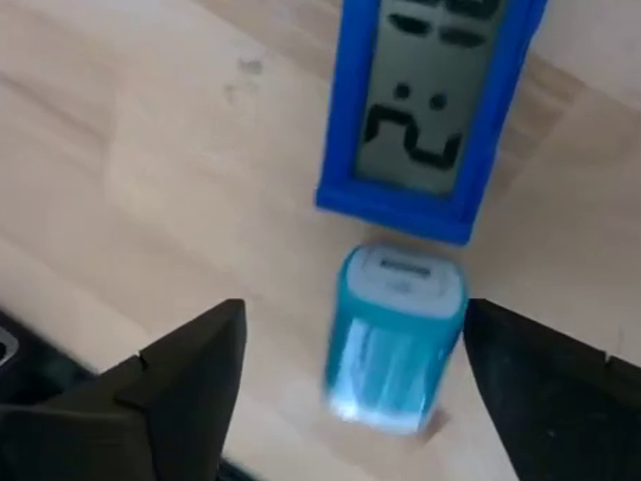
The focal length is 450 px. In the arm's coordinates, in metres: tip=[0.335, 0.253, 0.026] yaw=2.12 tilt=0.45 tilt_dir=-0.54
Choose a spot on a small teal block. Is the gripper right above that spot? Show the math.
Small teal block: pixel (399, 339)
Going straight down, the gripper lands at: (355, 315)
Gap right in the picture ≈ 0.013 m
Gap up in the picture ≈ 0.002 m
Picture right, in the arm's axes = (cos(yaw), sin(yaw)) = (cos(2.12), sin(2.12)) = (-0.522, 0.853)
Picture up, in the arm's axes = (-sin(yaw), cos(yaw)) = (-0.853, -0.522)
Move = gap right × picture right + gap up × picture up = 0.013 × (-0.522, 0.853) + 0.002 × (-0.853, -0.522) = (-0.008, 0.010) m
Target = tip + move = (0.335, 0.253) + (-0.008, 0.010) = (0.327, 0.263) m
Distance to move = √((-0.008)² + 0.010²) = 0.013 m
Lined up (within 0.02 m)? 0.013 < 0.02, so yes
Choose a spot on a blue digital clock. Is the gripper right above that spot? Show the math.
Blue digital clock: pixel (434, 89)
Going straight down, the gripper lands at: (355, 315)
Gap right in the picture ≈ 0.009 m
Gap up in the picture ≈ 0.052 m
Picture right, in the arm's axes = (cos(yaw), sin(yaw)) = (cos(2.12), sin(2.12)) = (-0.522, 0.853)
Picture up, in the arm's axes = (-sin(yaw), cos(yaw)) = (-0.853, -0.522)
Move = gap right × picture right + gap up × picture up = 0.009 × (-0.522, 0.853) + 0.052 × (-0.853, -0.522) = (-0.049, -0.019) m
Target = tip + move = (0.335, 0.253) + (-0.049, -0.019) = (0.286, 0.234) m
Distance to move = √((-0.049)² + (-0.019)²) = 0.053 m
Lined up (within 0.02 m)? 0.053 ≥ 0.02, so no
